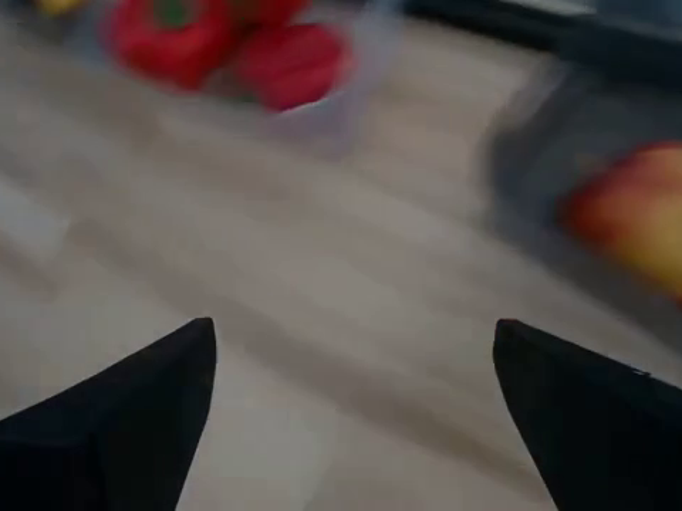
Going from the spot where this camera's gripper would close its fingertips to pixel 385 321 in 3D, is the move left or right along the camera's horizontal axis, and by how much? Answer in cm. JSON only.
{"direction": "right", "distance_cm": 2.4}

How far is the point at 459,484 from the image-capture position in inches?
10.68

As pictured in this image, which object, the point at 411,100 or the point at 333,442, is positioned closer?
the point at 333,442

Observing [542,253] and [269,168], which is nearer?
[542,253]

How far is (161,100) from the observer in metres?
0.376

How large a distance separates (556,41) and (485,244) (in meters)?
0.145

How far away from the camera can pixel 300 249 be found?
32.4cm

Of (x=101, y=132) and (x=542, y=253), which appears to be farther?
(x=101, y=132)

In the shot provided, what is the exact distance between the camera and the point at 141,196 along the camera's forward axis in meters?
0.358

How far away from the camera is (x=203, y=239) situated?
0.339m

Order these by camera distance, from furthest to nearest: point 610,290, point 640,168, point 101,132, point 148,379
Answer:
1. point 101,132
2. point 610,290
3. point 640,168
4. point 148,379

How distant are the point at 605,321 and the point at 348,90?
0.753ft

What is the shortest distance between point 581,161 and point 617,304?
9.2 cm

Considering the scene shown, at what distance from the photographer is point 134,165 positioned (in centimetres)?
36.6

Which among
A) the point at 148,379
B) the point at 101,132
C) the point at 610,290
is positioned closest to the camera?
the point at 148,379

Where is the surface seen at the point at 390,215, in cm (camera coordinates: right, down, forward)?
(3.3, -2.7, 31.7)

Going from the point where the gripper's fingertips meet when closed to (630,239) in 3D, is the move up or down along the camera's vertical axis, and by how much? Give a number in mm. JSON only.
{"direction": "up", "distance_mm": 27}

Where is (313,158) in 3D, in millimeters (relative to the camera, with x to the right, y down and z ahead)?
(-21, -71, 338)

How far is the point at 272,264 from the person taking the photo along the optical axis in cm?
32.5

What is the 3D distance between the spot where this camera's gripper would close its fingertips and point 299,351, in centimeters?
20.5

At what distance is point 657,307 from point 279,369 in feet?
0.749

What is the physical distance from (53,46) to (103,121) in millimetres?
106

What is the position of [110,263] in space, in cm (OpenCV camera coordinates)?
(-17.9, 0.6, 35.0)

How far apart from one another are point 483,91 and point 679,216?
0.156 meters

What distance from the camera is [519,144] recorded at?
1.022ft

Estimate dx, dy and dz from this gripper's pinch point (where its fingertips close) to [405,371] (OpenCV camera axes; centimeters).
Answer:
(3.5, 5.3, 18.2)

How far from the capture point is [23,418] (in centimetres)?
5.9
